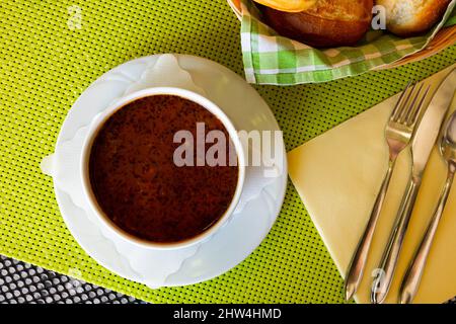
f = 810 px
The real-world width of the white bowl is close to 0.12 m.
The real-world width of the white saucer is close to 0.18 m.
The real-world width of the dark brown soup is close to 0.11 m.
